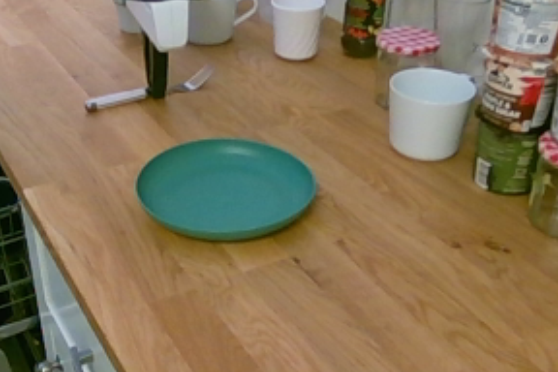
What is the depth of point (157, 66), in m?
0.997
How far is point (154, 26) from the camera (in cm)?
89.7
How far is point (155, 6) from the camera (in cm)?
88.9
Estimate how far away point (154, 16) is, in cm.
89.2
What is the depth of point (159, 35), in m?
0.903
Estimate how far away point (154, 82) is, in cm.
101.2
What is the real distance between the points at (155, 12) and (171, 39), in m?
0.038
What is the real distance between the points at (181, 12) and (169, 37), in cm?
3.3
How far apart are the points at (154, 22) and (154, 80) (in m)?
0.126
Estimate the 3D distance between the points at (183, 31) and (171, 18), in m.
0.022
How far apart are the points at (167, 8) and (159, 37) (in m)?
0.036
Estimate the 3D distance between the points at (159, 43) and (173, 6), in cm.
4.7
